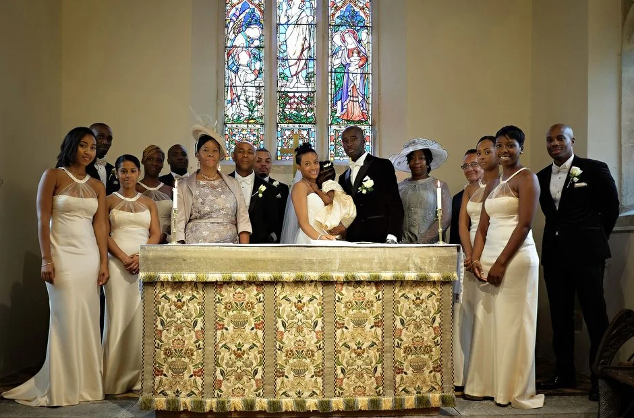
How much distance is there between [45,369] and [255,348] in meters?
1.75

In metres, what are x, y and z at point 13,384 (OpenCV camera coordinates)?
(-2.45, 1.42, 5.19)

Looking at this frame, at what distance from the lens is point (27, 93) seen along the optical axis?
6424 millimetres

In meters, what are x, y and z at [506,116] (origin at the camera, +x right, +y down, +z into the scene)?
(2.29, -1.12, 7.68)

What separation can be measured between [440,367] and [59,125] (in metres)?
5.41

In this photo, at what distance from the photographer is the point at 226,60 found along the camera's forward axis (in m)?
8.23

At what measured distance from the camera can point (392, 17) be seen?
26.5 feet

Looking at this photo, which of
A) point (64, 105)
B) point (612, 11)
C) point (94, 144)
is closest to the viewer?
point (94, 144)

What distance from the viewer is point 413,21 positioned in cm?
785

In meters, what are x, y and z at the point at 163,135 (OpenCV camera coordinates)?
(-1.82, -0.88, 7.60)

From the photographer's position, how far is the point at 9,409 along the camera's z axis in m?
4.27

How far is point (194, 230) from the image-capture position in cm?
471

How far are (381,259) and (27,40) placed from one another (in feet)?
15.1

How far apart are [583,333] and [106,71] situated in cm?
596

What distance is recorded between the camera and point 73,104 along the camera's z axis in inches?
295

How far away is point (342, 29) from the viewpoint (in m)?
8.33

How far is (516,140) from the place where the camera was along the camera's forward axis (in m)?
4.48

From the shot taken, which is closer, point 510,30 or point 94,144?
point 94,144

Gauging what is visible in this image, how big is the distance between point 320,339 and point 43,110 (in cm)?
458

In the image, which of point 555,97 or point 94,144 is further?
point 555,97

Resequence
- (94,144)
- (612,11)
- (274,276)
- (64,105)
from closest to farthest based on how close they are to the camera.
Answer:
(274,276) < (94,144) < (612,11) < (64,105)

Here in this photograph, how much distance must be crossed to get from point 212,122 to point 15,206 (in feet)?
8.31
